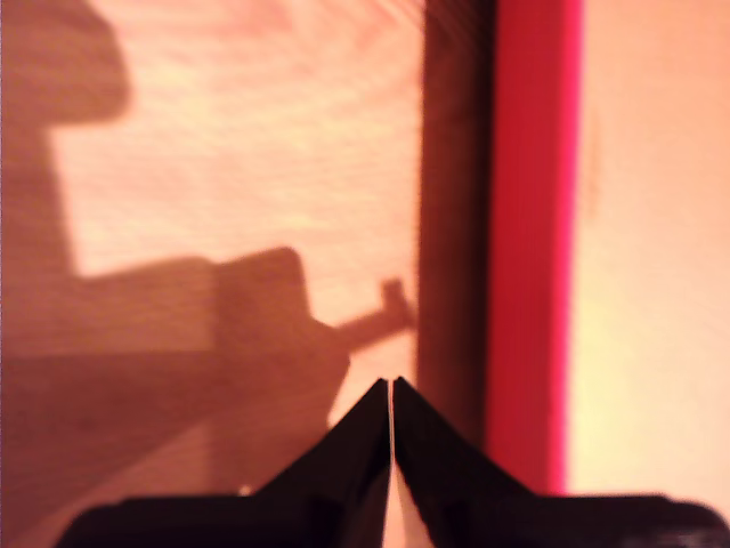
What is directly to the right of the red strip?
A pale, brightly lit surface
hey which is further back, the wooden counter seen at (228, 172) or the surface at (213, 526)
wooden counter seen at (228, 172)
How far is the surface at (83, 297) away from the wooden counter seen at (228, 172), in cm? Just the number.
4.7
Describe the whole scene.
A close view looks down on a pale wooden surface in warm light, with a large shadow cast across the left side. A red-edged object with a pale, brightly lit face is on the right. Two dark gripper fingers come in from the bottom, with their tips nearly touching.
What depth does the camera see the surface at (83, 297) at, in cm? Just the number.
11.9
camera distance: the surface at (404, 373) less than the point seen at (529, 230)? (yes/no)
no
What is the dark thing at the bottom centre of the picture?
A gripper with two pointed fingers
